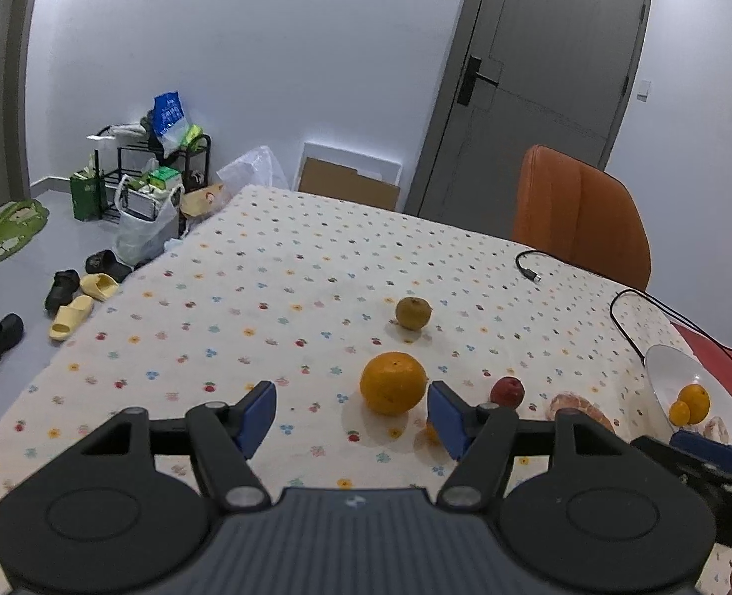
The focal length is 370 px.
Pixel (666, 362) is it farther from camera than pixel (406, 7)?
=> No.
Could you work out the distance between pixel (666, 362) and pixel (183, 207)?
=> 168.6 centimeters.
For this image, determine the depth of pixel (653, 158).
=> 110.9 centimeters.
Q: distance between pixel (241, 487) and pixel (406, 7)?
=> 174.0 centimeters.
Pixel (46, 221): how much farther than pixel (241, 487)?
=> 146.9 centimeters.
depth from camera for pixel (183, 207)
=> 146.2 centimeters.
Estimate the true distance between pixel (650, 173) and pixel (46, 221).
=> 307.1 centimeters.
